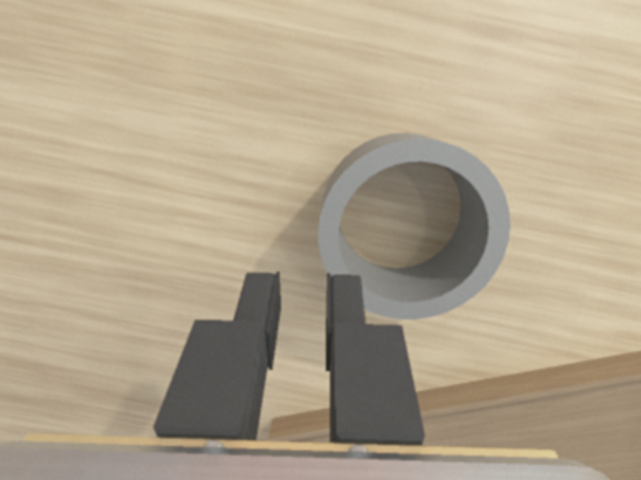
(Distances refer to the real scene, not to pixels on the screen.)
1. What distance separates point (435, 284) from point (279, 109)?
about 13.6 centimetres
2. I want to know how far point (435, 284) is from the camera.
about 22.5 centimetres
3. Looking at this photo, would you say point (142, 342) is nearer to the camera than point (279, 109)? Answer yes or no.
no
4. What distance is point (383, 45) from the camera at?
about 21.7 centimetres
